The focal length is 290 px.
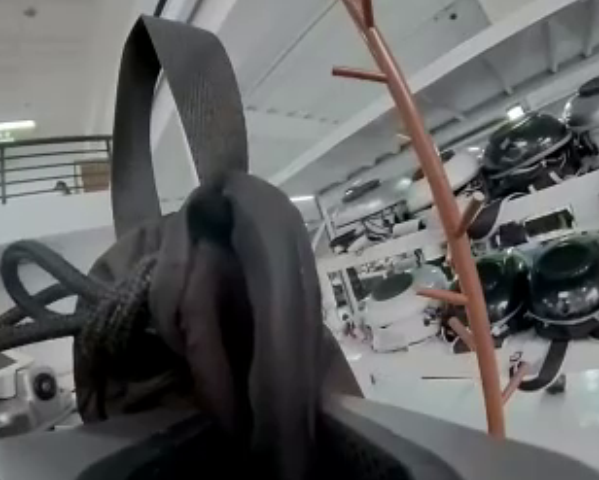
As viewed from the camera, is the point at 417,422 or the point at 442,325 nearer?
the point at 417,422

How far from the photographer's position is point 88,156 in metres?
3.457

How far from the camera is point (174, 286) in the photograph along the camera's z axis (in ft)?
0.282

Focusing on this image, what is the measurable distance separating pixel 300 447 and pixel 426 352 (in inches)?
44.30

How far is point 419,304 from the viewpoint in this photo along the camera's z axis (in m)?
1.106

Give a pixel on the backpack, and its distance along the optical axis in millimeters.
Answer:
[232,331], 87 millimeters

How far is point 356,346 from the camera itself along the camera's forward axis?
53.65 inches

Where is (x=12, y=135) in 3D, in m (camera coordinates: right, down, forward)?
(-5.293, -2.043, 3.896)

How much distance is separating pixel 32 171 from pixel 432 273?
4.522 m

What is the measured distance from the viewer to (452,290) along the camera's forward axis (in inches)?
43.74

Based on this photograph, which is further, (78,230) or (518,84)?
(78,230)

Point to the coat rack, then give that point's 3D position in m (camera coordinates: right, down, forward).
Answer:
(442, 193), at (0.236, -0.077, 0.464)

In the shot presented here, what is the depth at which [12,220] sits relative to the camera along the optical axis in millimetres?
2546

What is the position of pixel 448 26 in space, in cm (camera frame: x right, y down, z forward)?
(133.4, -186.9, 216.0)

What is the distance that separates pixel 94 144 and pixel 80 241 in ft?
4.730

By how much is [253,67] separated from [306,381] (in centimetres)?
241.4

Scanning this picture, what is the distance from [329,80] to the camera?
2.572 m

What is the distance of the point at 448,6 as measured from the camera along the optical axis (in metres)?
1.920

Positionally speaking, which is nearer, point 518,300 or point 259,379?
point 259,379
